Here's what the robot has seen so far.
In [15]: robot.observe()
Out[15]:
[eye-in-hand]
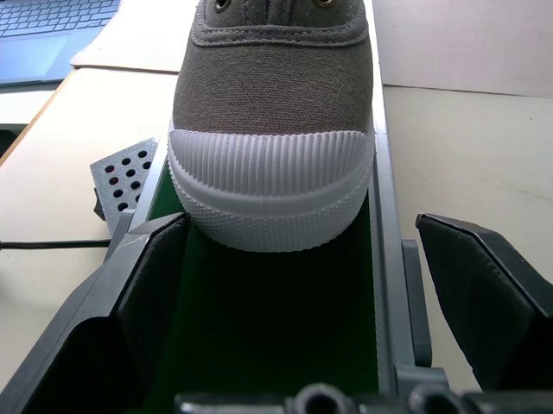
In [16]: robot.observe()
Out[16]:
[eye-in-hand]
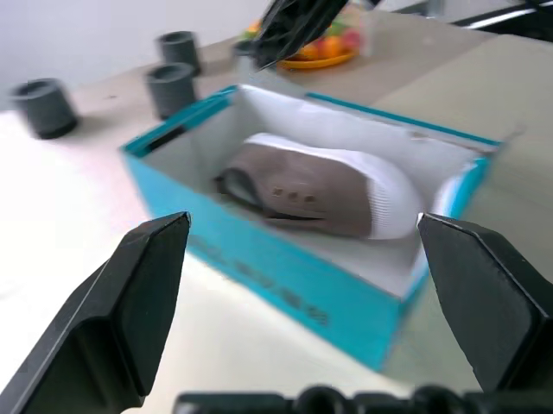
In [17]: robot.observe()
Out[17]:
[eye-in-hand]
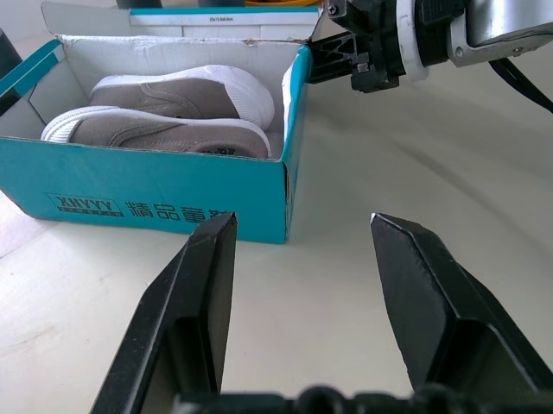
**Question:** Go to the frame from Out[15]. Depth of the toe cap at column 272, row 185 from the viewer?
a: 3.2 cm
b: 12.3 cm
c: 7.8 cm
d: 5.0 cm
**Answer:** c: 7.8 cm

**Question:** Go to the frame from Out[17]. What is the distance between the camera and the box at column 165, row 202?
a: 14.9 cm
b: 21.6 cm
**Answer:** b: 21.6 cm

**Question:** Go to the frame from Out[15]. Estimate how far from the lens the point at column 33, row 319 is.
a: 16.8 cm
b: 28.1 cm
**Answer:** a: 16.8 cm

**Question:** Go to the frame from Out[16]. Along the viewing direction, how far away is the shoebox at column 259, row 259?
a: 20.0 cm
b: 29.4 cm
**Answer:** a: 20.0 cm

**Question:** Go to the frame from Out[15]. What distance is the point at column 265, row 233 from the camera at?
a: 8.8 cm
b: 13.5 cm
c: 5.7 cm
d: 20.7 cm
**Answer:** a: 8.8 cm

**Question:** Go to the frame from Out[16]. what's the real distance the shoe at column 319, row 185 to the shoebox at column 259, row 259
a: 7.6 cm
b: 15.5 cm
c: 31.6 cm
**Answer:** a: 7.6 cm

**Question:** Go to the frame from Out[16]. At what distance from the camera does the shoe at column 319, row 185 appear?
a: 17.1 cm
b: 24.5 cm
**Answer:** b: 24.5 cm

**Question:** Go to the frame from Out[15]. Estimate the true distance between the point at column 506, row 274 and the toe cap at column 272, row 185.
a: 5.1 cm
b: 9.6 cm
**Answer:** a: 5.1 cm

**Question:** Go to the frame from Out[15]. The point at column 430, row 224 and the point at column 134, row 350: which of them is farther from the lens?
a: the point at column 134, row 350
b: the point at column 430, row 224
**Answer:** b: the point at column 430, row 224

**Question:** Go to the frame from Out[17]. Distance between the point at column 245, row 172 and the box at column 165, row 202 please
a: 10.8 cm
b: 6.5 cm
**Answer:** b: 6.5 cm

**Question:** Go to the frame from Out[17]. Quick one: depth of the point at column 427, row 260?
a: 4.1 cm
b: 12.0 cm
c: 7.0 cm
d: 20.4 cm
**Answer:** c: 7.0 cm

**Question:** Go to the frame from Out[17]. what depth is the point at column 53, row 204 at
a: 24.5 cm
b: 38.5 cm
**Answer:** a: 24.5 cm

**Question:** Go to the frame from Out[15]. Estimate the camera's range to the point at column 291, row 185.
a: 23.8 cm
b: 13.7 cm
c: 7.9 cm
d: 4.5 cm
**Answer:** c: 7.9 cm

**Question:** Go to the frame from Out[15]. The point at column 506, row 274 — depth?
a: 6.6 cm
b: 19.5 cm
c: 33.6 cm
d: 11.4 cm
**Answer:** a: 6.6 cm

